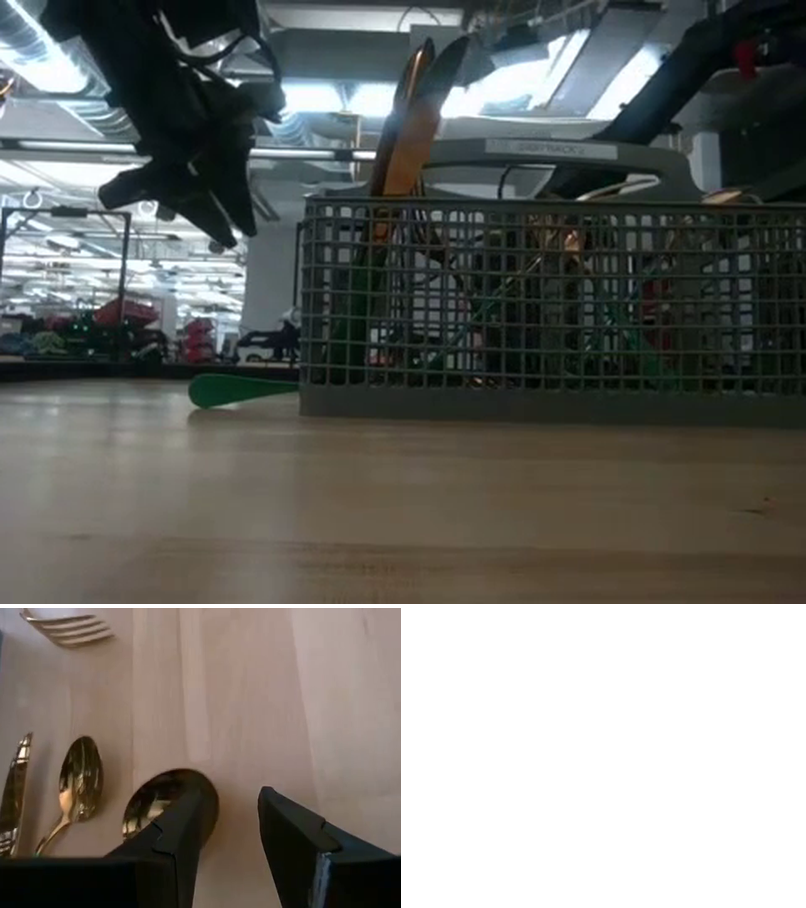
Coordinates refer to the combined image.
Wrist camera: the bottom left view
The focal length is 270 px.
Should the TCP slide left or right to align with the spoons at (80, 786)?
Left.
How much approach distance remains between the fingertips and the spoons at (80, 786) in mm?
36 mm.
